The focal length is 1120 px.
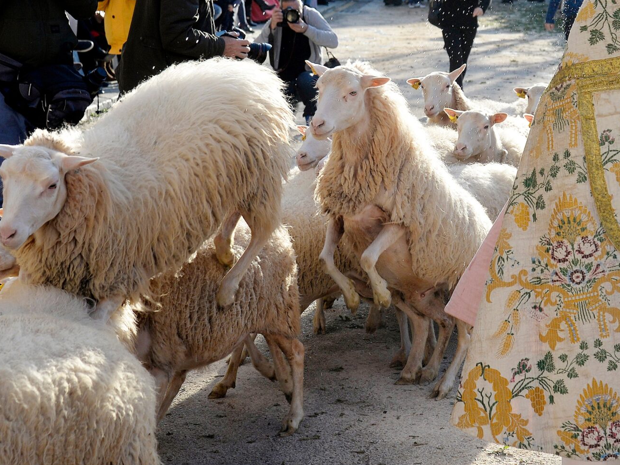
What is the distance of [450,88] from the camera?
7.64 meters

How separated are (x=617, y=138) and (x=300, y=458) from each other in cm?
188

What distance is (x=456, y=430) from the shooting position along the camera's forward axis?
472cm

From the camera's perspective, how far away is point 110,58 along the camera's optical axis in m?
11.5

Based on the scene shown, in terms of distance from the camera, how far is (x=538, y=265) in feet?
11.3

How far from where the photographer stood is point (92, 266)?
12.9 ft

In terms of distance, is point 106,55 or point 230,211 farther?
point 106,55

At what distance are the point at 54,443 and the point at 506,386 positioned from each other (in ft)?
4.49

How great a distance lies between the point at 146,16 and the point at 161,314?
1574 millimetres

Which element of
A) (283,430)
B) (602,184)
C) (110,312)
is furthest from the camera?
(283,430)

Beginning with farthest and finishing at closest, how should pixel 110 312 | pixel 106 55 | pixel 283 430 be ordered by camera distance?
pixel 106 55 → pixel 283 430 → pixel 110 312

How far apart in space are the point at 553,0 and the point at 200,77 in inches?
592

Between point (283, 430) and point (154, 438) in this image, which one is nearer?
point (154, 438)

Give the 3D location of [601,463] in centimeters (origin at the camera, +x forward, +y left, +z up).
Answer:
(355, -92, -73)

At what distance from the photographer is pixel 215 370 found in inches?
217

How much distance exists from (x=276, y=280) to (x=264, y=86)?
33.3 inches

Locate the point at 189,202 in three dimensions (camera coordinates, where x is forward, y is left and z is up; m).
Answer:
(4.17, 0.45, 0.11)

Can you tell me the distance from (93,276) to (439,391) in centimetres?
188

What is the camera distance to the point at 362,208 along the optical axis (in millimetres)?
5317

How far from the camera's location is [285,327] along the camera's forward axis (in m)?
4.85

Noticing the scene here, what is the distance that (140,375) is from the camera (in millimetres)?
3593

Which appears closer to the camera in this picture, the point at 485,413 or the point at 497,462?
the point at 485,413

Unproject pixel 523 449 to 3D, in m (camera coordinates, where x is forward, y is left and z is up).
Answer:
(4.19, -0.79, -0.81)
